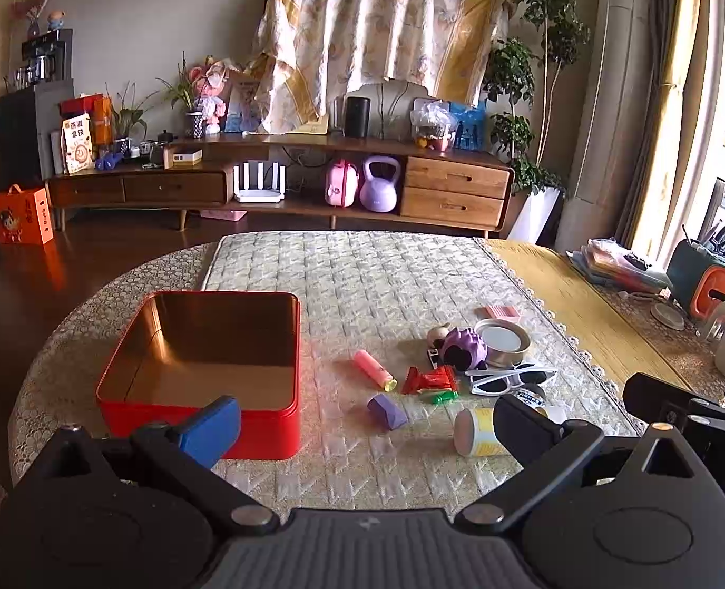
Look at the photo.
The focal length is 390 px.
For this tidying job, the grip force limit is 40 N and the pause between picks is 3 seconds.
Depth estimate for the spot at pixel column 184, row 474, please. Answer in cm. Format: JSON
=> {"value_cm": 7.2}
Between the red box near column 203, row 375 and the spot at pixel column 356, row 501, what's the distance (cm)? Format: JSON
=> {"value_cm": 21.5}
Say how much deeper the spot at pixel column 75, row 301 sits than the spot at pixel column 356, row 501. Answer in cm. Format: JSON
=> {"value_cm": 102.5}
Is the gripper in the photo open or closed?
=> The gripper is open.
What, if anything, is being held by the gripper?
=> The gripper doesn't appear to be holding anything.
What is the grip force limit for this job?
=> The grip force limit is 40 N.
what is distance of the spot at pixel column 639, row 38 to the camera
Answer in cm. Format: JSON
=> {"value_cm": 122.4}
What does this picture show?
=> A robot's black gripper arms reach over a table with a patterned cloth, an open container and a group of small items, in a living room with a wooden cabinet, plants and curtains.
